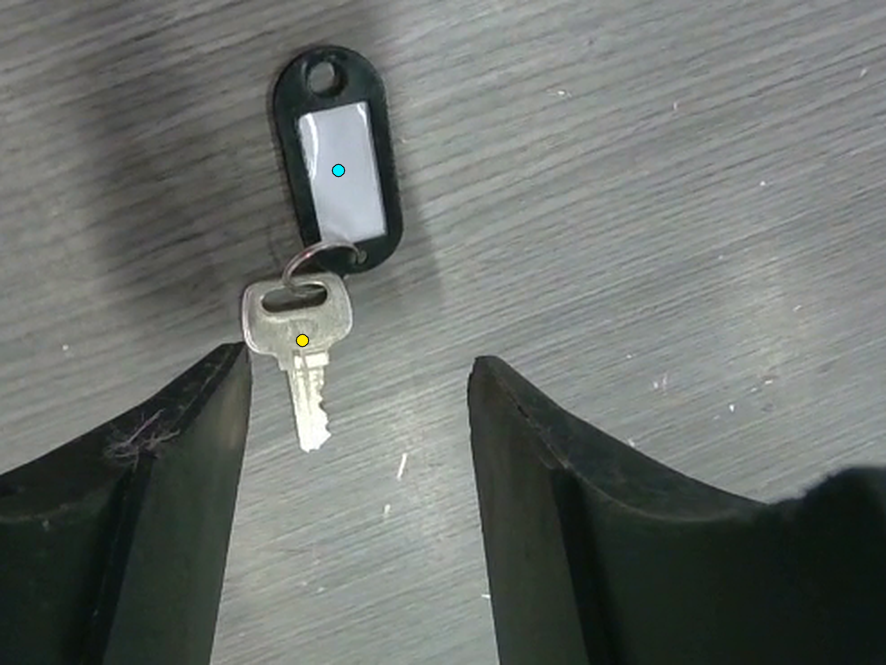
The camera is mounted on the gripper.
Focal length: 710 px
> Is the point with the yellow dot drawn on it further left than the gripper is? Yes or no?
Yes.
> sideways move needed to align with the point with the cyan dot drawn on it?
Left: 0.4 centimetres.
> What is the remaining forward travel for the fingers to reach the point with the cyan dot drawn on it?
Approx. 2.5 centimetres.
